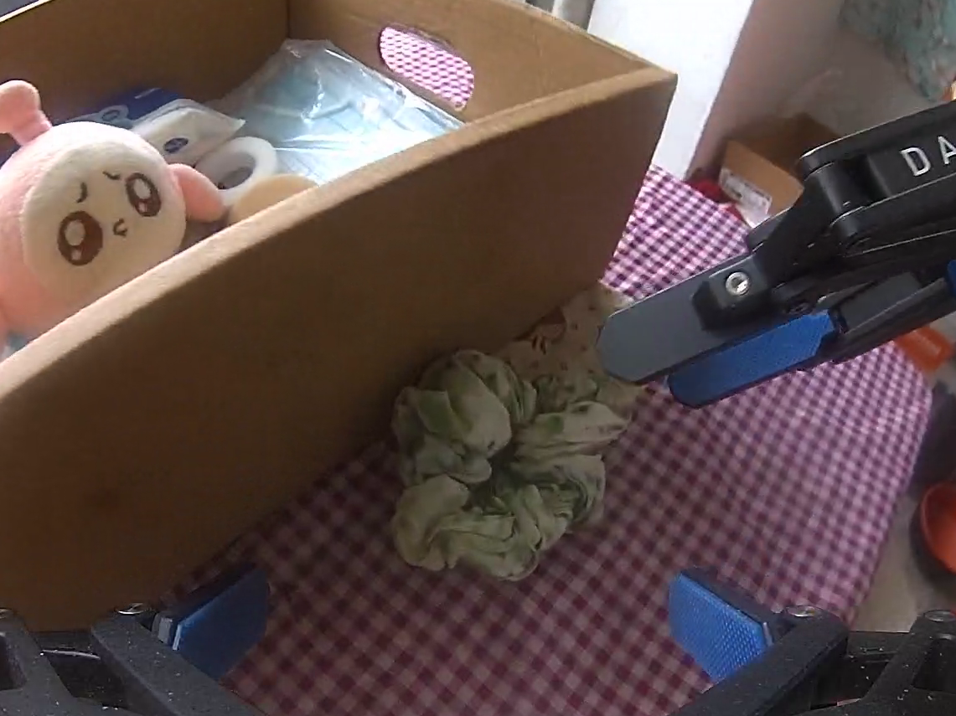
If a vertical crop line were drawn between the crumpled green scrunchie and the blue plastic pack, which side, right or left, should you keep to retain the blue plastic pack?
left
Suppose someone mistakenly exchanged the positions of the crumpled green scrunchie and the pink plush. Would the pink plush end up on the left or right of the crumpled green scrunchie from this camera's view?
right
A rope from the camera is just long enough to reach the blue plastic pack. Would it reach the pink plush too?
yes
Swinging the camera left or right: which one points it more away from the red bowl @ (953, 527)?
left
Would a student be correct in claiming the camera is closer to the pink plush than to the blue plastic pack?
yes
